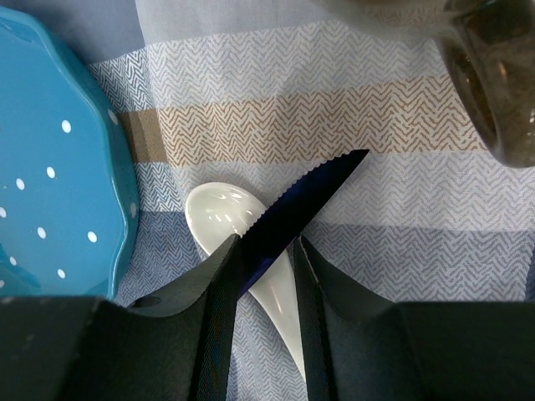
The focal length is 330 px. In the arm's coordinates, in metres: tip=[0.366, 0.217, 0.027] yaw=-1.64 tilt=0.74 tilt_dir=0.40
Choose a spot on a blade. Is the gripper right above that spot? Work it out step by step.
Blade: at (309, 195)
Going straight down, the gripper lands at: (268, 239)
Error right in the image ≈ 0.019 m
Error up in the image ≈ 0.022 m
Image right, in the arm's axes = (cos(yaw), sin(yaw)) = (cos(-1.64), sin(-1.64)) = (-0.069, -0.998)
Image up, in the arm's axes = (-sin(yaw), cos(yaw)) = (0.998, -0.069)
Move = error right × image right + error up × image up = 0.019 × (-0.069, -0.998) + 0.022 × (0.998, -0.069) = (0.021, -0.020) m
New position = tip + move = (0.366, 0.217) + (0.021, -0.020) = (0.387, 0.197) m
Length of the move = √(0.021² + (-0.020)²) = 0.029 m
Lined up (within 0.02 m)? 0.029 ≥ 0.02, so no
